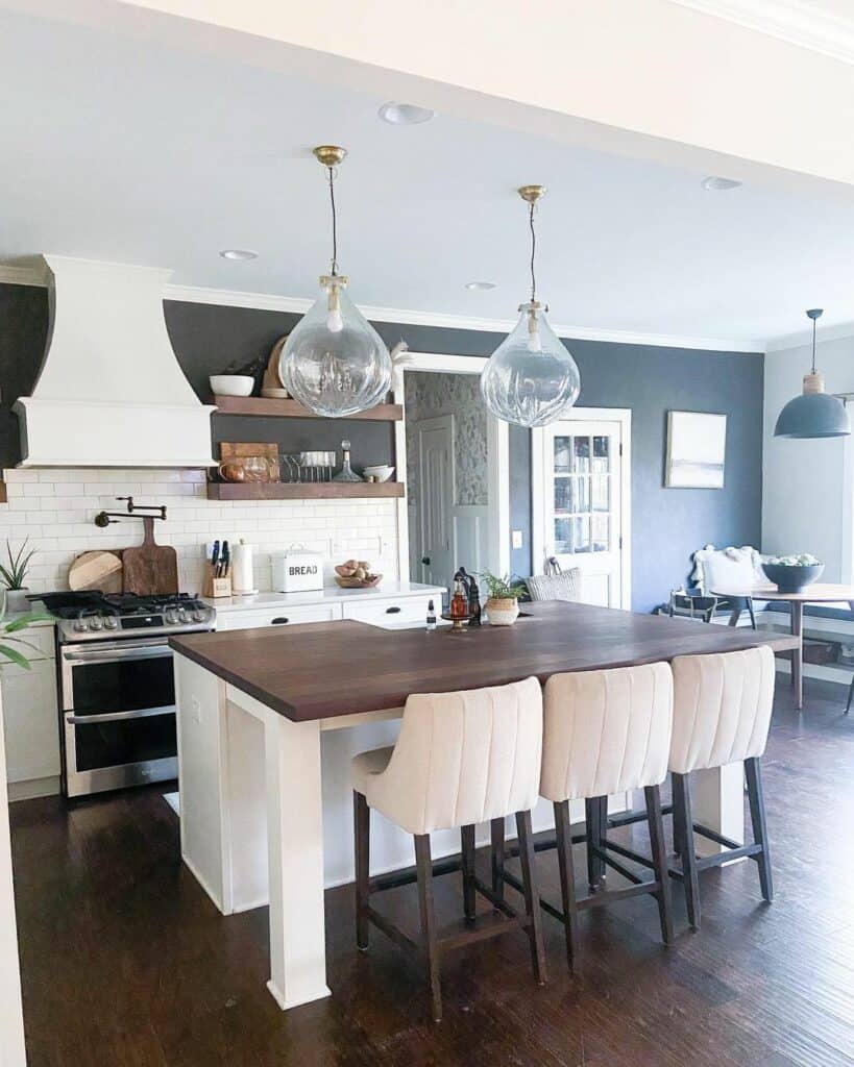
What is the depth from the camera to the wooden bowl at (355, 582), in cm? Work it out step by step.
Opposite edges: (334, 581), (380, 581)
Physical size across the view ≈ 28.6 cm
Size in pixels = 380 - 334 = 46 px
Focal length ≈ 850 px
Distance = focal length · physical size / size in pixels = 850 · 28.6 / 46 = 528.5 cm
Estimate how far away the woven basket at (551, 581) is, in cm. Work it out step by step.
Opposite edges: (526, 581), (582, 581)
Physical size across the view ≈ 36.8 cm
Size in pixels = 582 - 526 = 56 px
Distance = focal length · physical size / size in pixels = 850 · 36.8 / 56 = 558.6 cm
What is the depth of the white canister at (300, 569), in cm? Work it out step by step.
Opposite edges: (271, 572), (324, 572)
Physical size across the view ≈ 31.7 cm
Size in pixels = 324 - 271 = 53 px
Distance = focal length · physical size / size in pixels = 850 · 31.7 / 53 = 508.4 cm
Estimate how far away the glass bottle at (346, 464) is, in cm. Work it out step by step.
Opposite edges: (347, 440), (347, 482)
Physical size across the view ≈ 26.9 cm
Size in pixels = 482 - 440 = 42 px
Distance = focal length · physical size / size in pixels = 850 · 26.9 / 42 = 544.4 cm
